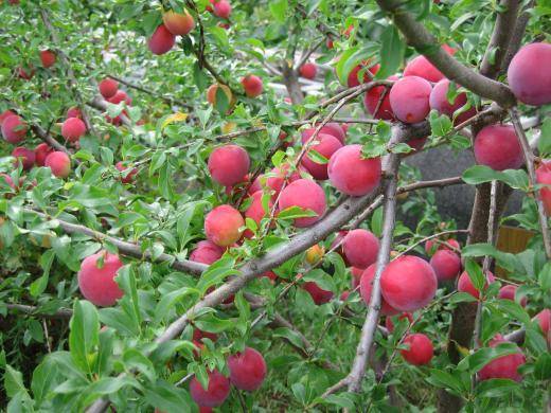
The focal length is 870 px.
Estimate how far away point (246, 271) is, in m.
0.643
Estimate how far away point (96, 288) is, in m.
0.711
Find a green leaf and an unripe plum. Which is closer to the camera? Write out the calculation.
Green leaf: pixel (84, 335), depth ≈ 53.8 cm
Unripe plum: pixel (100, 279), depth ≈ 70.6 cm
Compare the depths: 53.8 < 70.6
Closer: green leaf
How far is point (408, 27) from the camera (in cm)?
52.6
